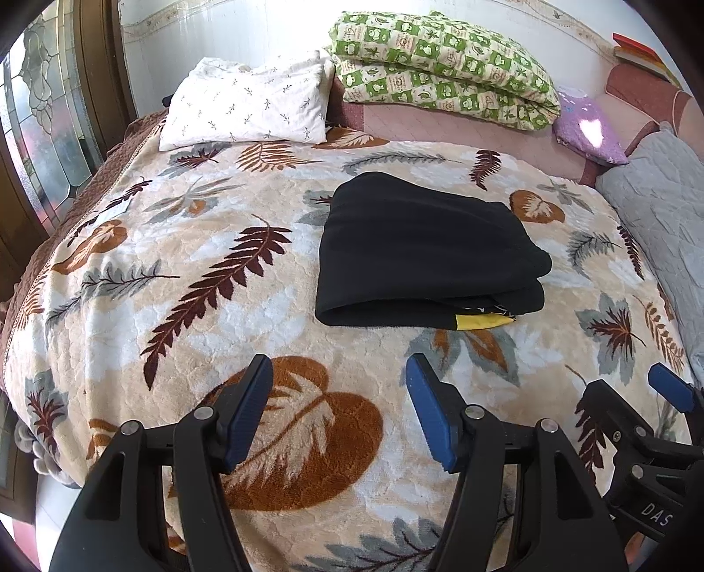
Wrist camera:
Is it the surface at (231, 351) or the surface at (256, 90) that's closer to the camera? Answer: the surface at (231, 351)
Check whether the camera can see a pillow. Reply YES or NO. Answer: YES
Point to the folded black pants, then give the depth in centimetres. Answer: (427, 260), 20.5 cm
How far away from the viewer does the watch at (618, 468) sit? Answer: watch not found
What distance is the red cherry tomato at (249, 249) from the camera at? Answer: can't see any red cherry tomato
